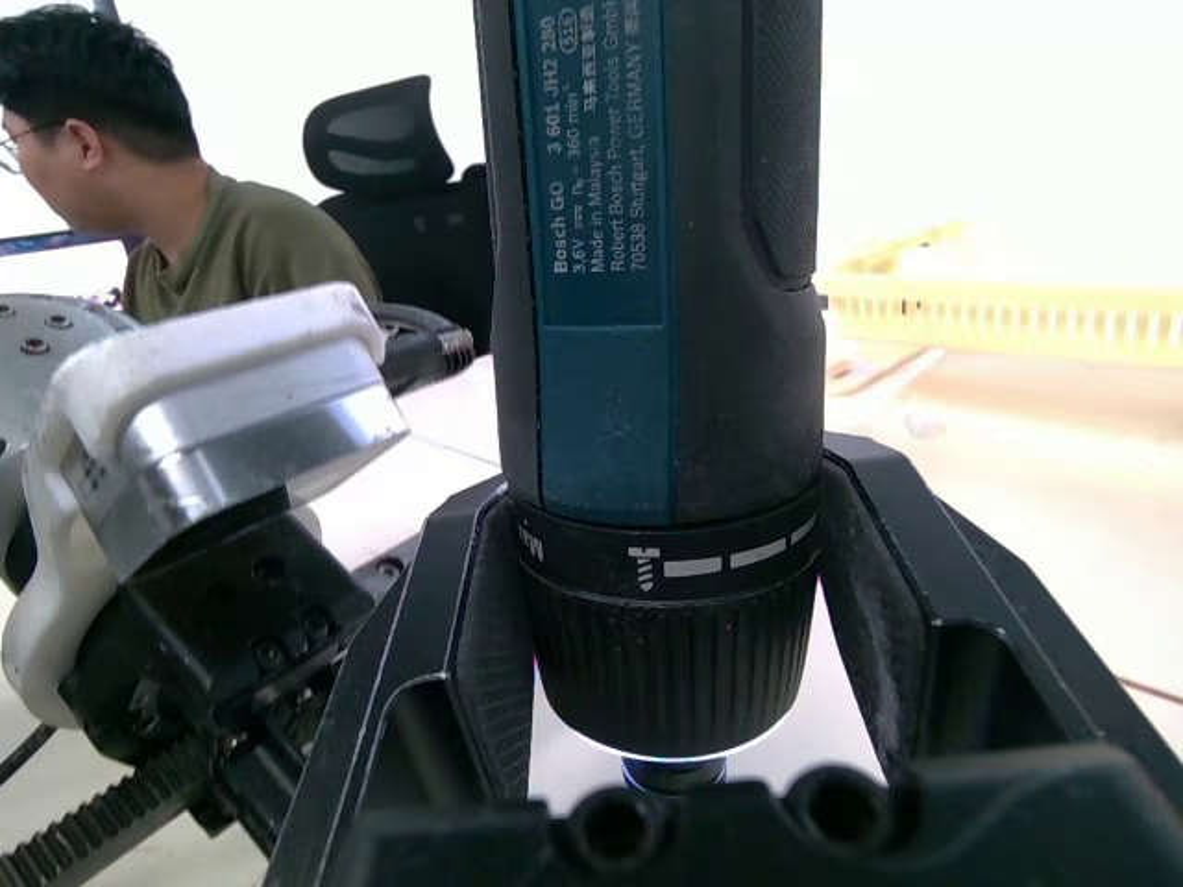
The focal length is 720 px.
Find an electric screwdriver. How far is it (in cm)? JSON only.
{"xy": [651, 124], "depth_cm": 6.2}
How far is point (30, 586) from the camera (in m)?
0.11
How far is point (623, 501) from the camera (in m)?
0.07
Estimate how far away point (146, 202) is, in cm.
89.5
